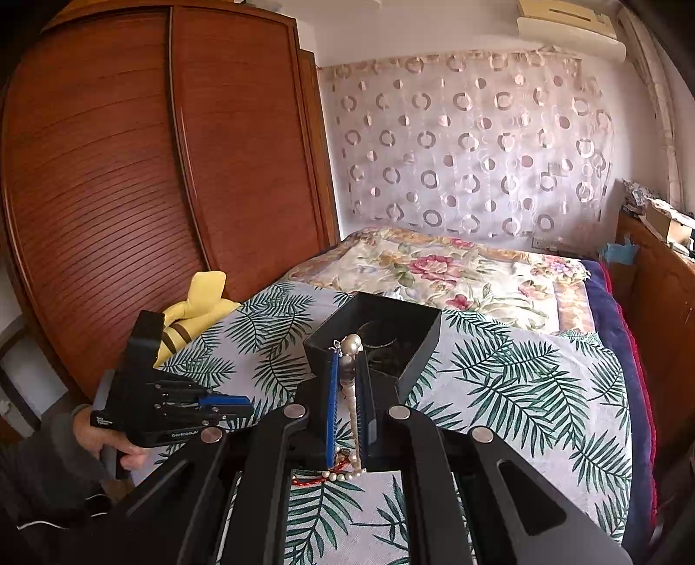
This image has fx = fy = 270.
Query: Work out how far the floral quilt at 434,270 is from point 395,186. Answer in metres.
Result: The distance is about 1.220 metres.
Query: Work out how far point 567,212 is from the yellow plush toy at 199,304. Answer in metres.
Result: The distance is about 2.244 metres.
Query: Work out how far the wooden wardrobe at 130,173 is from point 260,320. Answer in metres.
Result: The distance is about 0.729 metres.
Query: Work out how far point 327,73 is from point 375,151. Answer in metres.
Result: The distance is about 0.900 metres.
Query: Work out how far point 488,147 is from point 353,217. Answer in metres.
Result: The distance is about 1.364 metres.
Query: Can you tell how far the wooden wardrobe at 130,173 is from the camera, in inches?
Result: The camera is 23.8 inches from the wooden wardrobe at 130,173.
